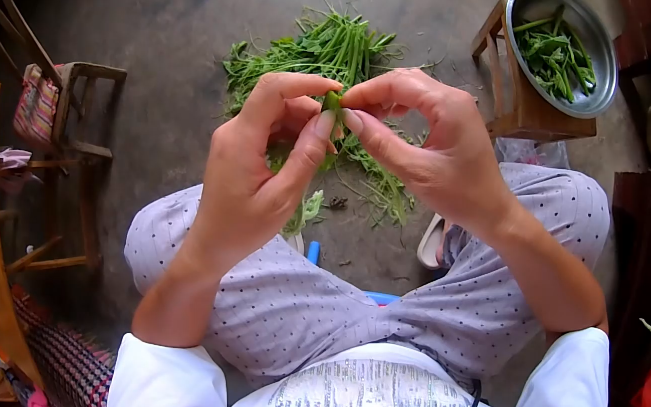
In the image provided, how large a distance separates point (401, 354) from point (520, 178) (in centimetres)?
33.8

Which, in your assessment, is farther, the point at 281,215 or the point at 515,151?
the point at 515,151

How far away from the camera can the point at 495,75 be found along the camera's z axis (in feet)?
1.842

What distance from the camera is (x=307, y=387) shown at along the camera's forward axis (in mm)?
263

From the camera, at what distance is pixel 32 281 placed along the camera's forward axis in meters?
0.967

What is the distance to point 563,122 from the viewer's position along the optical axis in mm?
435

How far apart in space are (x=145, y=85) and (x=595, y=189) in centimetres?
118.4

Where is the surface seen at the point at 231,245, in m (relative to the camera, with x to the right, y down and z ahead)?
(-0.058, 0.027, 0.185)

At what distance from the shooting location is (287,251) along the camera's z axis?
48.6 centimetres

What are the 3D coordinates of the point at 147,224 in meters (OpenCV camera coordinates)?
(-0.206, 0.028, 0.316)

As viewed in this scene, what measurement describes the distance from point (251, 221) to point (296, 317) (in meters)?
0.293

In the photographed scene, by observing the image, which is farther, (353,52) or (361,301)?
(353,52)

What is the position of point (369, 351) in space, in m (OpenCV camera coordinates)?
(0.064, 0.209, 0.398)

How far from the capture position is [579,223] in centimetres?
24.7

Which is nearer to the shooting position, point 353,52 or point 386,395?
point 386,395

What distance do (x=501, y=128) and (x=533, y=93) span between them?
0.475ft

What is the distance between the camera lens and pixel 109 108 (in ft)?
2.960

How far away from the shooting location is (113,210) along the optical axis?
3.212ft

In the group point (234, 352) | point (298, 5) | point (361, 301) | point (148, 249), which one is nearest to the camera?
point (148, 249)

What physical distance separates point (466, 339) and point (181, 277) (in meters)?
0.365

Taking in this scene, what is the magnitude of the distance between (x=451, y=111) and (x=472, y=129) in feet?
0.049

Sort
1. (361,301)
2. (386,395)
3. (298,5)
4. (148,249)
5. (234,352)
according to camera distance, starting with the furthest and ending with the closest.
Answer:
(298,5), (361,301), (234,352), (148,249), (386,395)

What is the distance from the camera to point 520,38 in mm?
414
